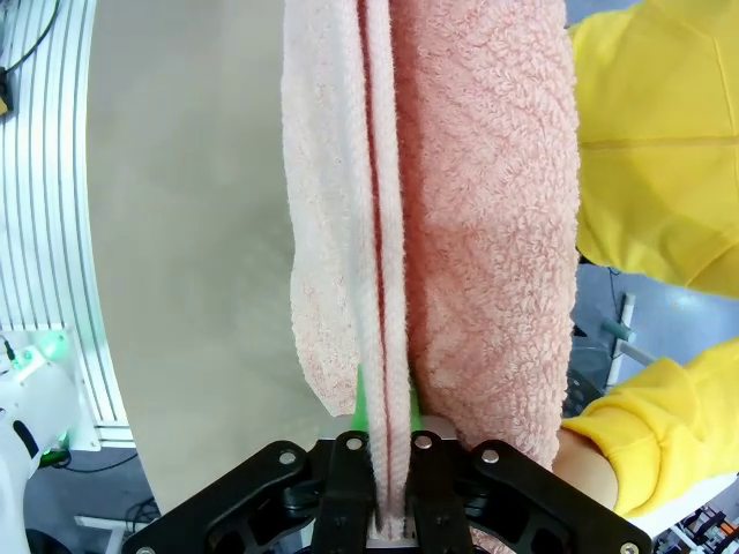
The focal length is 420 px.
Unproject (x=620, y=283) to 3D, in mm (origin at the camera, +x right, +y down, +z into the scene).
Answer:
(1165, -3, 1716)

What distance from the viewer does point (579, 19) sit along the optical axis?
1.343 meters

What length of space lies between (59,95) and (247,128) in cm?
36.7

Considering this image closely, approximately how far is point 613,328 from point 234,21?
190.5 centimetres

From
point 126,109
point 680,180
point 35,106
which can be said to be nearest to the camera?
point 680,180

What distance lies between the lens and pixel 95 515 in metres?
1.500

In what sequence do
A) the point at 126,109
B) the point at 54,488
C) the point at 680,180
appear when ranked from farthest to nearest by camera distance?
the point at 54,488 > the point at 126,109 > the point at 680,180

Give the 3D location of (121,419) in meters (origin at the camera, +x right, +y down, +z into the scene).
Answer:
(-0.440, 0.239, 0.622)

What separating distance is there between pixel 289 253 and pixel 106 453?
1.607m

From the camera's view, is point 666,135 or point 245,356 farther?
point 245,356

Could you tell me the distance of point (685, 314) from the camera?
1.903 m

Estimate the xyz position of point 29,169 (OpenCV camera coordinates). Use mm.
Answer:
(-542, -183, 486)

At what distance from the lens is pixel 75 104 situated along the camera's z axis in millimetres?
483

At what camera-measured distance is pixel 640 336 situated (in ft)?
6.036

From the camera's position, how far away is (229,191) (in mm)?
444

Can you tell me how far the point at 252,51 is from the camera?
1.337ft

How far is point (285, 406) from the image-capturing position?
1.732ft

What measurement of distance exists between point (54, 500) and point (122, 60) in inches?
83.81

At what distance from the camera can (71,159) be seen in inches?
19.81

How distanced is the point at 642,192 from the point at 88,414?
2.941ft

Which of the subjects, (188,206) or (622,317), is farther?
(622,317)

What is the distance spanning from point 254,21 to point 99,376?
1.956 feet
